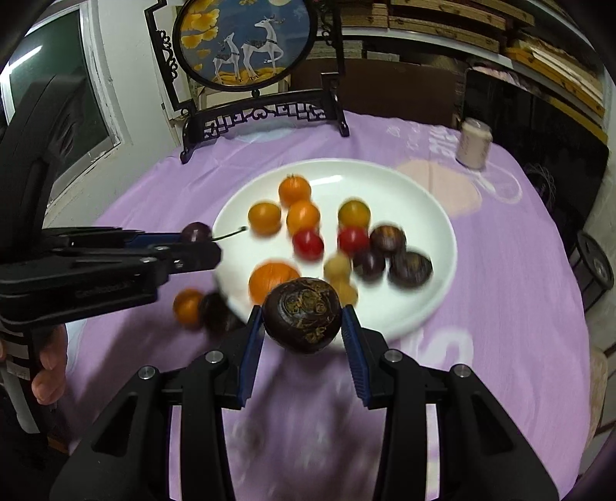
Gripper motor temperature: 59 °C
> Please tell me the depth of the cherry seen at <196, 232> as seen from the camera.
15.5 cm
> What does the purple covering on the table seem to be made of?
Fabric
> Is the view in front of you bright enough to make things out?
Yes, it's well lit
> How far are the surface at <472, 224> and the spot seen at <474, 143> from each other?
19.6 cm
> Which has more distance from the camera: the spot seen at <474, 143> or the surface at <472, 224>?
The spot seen at <474, 143>
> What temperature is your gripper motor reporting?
59 °C
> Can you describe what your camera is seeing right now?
My gripper is holding a dark round object with gold markings over a purple-covered table, where a white plate holds small orange, red and dark fruits, with another black gripper at the left and a decorative panel showing two deer behind.
